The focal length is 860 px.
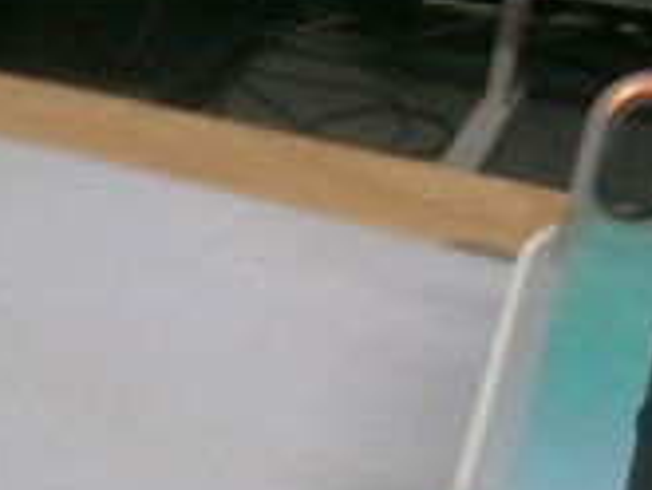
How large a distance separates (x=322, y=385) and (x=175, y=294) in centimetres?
7.8

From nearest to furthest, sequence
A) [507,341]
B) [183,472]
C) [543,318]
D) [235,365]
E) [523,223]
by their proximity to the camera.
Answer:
[507,341] < [543,318] < [183,472] < [235,365] < [523,223]

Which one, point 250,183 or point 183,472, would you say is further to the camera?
point 250,183

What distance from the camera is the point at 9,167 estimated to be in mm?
432

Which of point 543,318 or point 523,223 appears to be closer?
point 543,318

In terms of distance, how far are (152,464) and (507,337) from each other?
137mm

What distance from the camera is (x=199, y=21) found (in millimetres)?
1678

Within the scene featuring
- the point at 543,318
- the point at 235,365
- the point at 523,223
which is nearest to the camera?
the point at 543,318

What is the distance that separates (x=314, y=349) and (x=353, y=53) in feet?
5.718

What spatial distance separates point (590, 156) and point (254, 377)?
0.148 m

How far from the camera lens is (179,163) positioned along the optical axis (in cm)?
48.1

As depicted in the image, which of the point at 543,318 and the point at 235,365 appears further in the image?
the point at 235,365

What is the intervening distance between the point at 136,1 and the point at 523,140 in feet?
2.544

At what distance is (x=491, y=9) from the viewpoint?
6.980 ft

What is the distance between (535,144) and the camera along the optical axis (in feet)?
5.679

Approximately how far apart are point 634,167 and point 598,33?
2014mm

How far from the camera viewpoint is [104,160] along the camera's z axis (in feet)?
1.573

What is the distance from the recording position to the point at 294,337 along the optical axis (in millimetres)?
343

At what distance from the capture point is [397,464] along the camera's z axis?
29.5 centimetres

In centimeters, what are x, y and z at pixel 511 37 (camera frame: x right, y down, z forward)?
(33.0, -37.8, 169.4)

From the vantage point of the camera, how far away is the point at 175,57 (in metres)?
1.647

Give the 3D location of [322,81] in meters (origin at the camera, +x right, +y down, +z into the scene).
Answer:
(-0.017, -0.349, 1.902)

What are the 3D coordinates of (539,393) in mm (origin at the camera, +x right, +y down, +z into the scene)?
(58, 42, 248)
